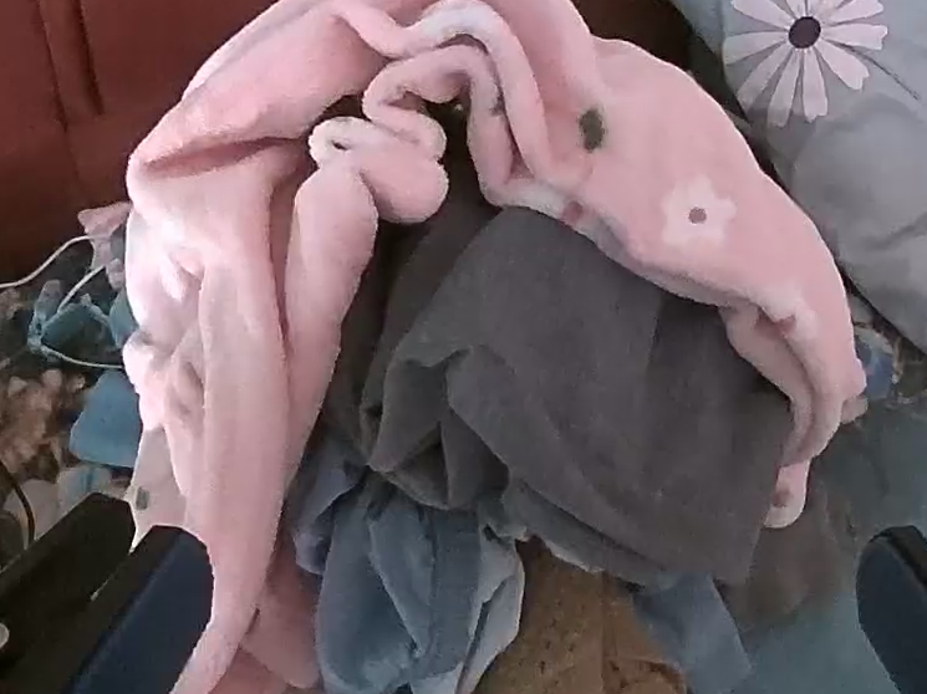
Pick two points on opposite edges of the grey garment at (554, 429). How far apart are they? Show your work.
Actual size: about 10.7 cm
Edges: (507, 520), (634, 275)
Size in the image = sqrt((634 - 507)^2 + (520 - 275)^2) = 276 px
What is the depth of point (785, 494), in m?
0.332
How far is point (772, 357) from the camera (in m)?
0.307
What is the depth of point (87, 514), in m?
0.128
